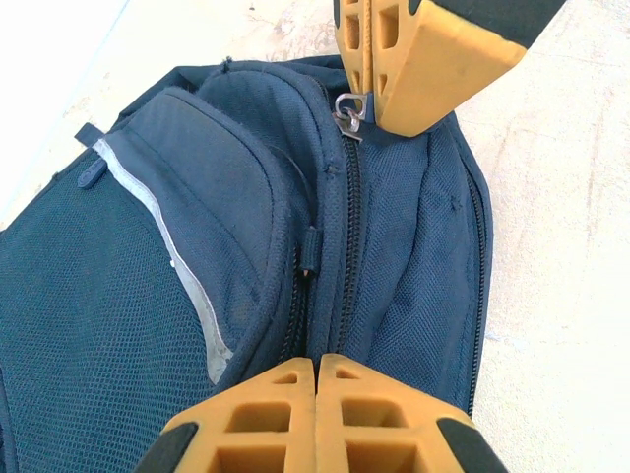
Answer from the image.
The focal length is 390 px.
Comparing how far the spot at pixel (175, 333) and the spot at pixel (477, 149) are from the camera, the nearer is the spot at pixel (175, 333).
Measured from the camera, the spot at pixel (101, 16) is 22.1 inches away.
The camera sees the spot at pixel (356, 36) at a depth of 3.9 inches.
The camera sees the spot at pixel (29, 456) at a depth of 6.2 inches.
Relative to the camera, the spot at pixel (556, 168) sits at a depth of 8.3 inches.
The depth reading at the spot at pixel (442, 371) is 5.5 inches.
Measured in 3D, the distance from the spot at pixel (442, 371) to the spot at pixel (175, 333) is 4.0 inches.
